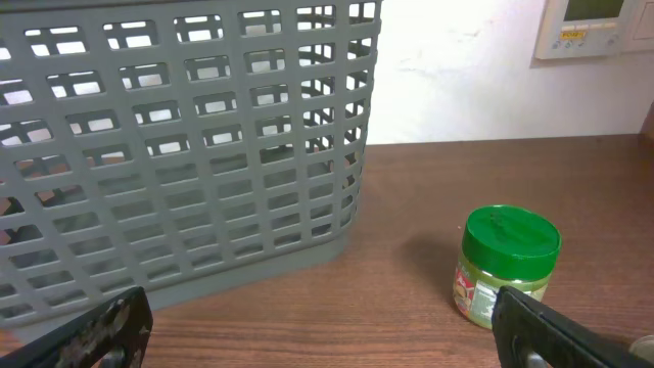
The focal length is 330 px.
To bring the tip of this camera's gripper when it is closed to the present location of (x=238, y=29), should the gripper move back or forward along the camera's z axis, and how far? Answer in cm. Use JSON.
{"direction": "forward", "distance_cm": 9.9}

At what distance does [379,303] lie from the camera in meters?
0.305

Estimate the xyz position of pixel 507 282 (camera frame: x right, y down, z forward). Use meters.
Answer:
(0.135, 0.073, 0.243)

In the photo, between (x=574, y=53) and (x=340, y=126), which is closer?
(x=340, y=126)

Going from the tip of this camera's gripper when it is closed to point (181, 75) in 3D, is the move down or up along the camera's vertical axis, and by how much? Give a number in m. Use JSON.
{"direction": "up", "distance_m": 0.099}

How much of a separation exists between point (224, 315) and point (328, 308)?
3.76 inches

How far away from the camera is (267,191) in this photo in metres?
0.272

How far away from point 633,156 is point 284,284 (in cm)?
58.9

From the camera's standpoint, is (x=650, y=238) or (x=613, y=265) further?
(x=650, y=238)

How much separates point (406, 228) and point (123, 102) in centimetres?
31.4

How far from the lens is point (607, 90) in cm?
57.4

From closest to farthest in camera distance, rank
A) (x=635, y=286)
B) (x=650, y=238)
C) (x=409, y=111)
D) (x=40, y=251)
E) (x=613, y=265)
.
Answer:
(x=40, y=251) < (x=635, y=286) < (x=613, y=265) < (x=650, y=238) < (x=409, y=111)

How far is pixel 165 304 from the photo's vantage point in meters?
0.088

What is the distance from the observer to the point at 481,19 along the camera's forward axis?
1.702 feet

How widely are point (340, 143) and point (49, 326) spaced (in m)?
0.287

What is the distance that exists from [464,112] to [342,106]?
0.423 meters

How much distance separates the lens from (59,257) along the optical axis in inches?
9.41

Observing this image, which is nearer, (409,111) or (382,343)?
(382,343)

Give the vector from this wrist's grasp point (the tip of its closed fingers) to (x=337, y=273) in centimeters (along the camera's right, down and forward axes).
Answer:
(1.4, 5.8, 24.5)

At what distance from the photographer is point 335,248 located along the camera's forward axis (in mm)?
353

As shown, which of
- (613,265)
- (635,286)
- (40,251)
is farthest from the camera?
(613,265)

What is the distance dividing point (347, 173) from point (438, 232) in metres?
0.159

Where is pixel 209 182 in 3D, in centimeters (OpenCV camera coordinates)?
(-8.5, 0.0, 24.7)

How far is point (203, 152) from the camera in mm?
232

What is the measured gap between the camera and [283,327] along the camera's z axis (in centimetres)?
28.7

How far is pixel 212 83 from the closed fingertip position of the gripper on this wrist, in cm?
16.4

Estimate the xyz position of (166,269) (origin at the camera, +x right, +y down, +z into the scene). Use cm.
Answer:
(-13.8, 7.5, 28.7)
